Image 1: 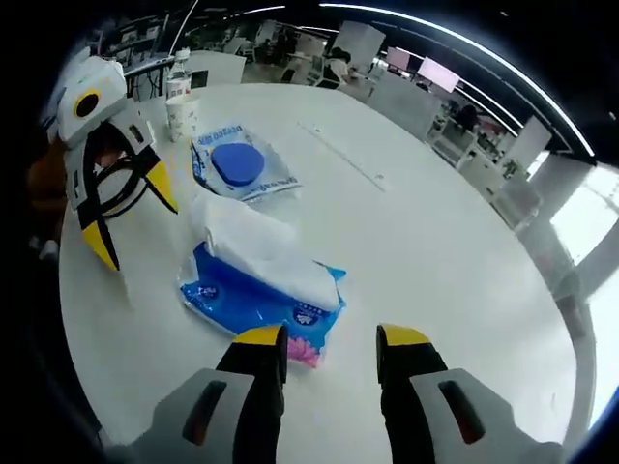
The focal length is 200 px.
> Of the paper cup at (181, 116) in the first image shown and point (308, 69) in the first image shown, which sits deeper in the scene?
point (308, 69) in the first image shown
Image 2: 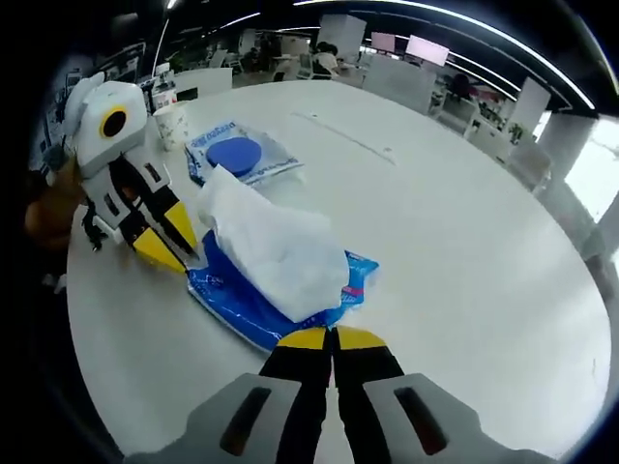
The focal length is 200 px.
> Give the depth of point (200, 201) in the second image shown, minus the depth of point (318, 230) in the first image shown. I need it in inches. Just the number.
-5
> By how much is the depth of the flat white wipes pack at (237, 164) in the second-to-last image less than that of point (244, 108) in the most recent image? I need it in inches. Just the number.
7
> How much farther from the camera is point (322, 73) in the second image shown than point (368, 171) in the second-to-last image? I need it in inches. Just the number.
78
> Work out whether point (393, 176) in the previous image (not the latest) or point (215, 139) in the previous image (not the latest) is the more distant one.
point (393, 176) in the previous image (not the latest)
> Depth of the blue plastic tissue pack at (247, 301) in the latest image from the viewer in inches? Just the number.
5
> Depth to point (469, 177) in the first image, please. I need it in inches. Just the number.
98
